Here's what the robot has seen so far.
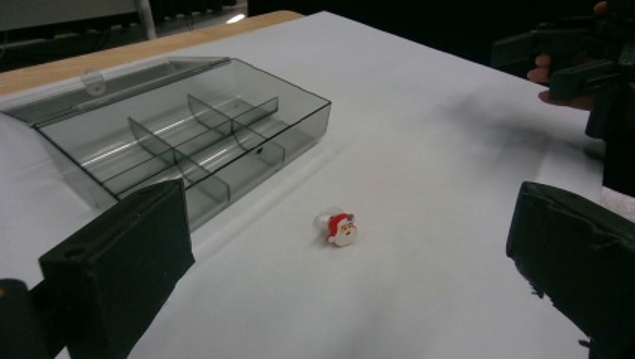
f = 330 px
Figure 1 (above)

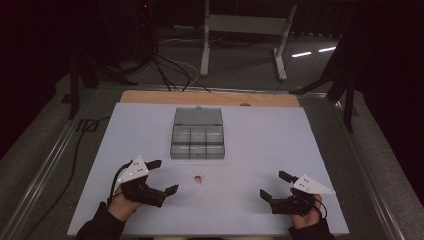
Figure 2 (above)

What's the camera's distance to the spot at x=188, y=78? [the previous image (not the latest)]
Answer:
29.8 cm
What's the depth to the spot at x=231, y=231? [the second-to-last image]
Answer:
22.7 cm
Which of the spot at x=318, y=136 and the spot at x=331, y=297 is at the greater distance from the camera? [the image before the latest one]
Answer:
the spot at x=318, y=136
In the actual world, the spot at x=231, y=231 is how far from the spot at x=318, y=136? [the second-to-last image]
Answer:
12.5 cm
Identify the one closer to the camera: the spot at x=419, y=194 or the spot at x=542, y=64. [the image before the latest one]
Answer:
the spot at x=419, y=194
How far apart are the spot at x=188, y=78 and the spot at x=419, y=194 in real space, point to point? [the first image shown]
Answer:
23.4 cm
